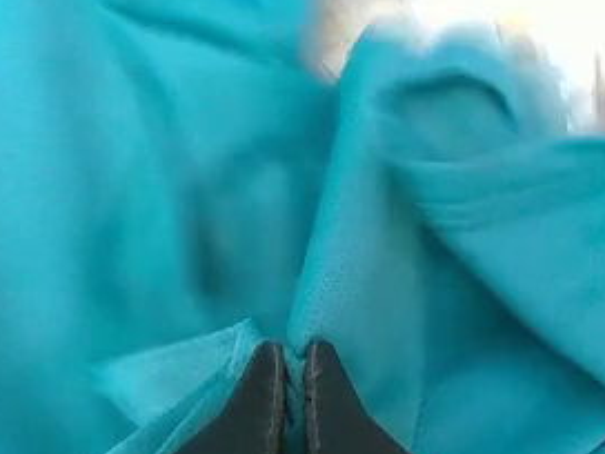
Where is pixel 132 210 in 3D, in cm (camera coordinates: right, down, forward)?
(-4.5, -0.4, 22.9)

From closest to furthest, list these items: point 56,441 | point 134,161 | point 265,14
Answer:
point 56,441 → point 134,161 → point 265,14

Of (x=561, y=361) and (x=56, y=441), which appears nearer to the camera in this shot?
(x=56, y=441)

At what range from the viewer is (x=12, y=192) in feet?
0.704

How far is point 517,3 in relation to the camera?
27.1cm

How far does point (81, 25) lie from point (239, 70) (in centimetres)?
4.5

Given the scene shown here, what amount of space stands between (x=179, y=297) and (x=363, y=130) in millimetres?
64

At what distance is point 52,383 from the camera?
21.0 centimetres

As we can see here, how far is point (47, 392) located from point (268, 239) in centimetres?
7.1

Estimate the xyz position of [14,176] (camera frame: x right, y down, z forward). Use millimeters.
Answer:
(-71, -12, 216)

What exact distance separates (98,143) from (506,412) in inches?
5.09

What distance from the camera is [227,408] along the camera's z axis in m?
0.110

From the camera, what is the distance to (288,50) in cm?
25.6

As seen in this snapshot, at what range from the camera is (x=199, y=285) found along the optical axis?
23.4 cm

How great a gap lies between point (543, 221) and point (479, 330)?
3.5 cm

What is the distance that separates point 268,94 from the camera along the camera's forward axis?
0.820 ft

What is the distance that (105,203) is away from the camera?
0.743 feet

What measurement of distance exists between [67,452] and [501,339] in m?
0.118

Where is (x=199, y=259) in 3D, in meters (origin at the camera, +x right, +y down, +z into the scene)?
(-0.028, 0.009, 0.236)

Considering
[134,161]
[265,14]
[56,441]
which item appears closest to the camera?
[56,441]

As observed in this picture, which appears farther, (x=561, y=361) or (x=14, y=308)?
(x=561, y=361)

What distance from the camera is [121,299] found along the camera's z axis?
0.223m
